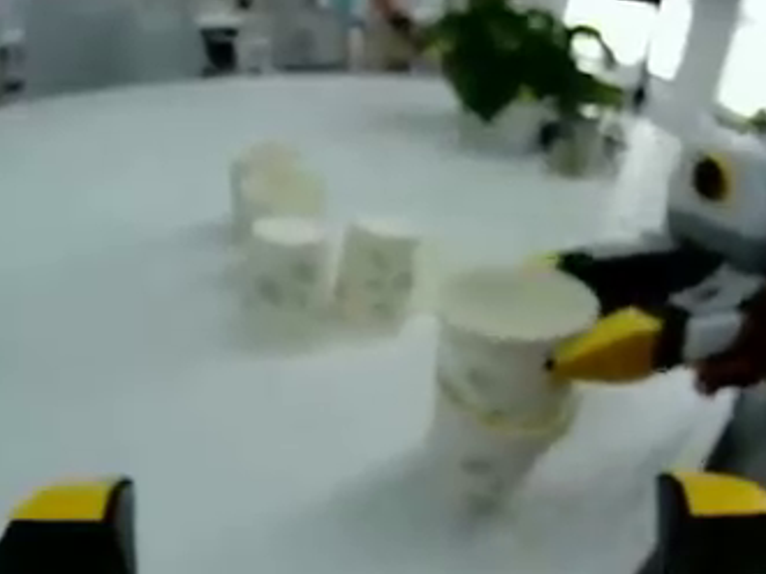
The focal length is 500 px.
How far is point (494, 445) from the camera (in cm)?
20.5
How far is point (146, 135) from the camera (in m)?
0.689
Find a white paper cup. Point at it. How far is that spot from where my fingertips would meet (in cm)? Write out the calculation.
Where the fingertips would meet: pixel (375, 463), depth ≈ 12.4 cm
White paper cup: pixel (376, 265), depth ≈ 34.8 cm
Forward = object depth - fingertip depth = 34.8 - 12.4 = 22.4 cm
Right of the fingertips ≈ -0.4 cm
Down from the fingertips ≈ -5.6 cm
Straight-line distance = sqrt(forward^2 + right^2 + down^2) = sqrt(22.4^2 + (-0.4)^2 + (-5.6)^2) = 23.1 cm
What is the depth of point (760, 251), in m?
0.202
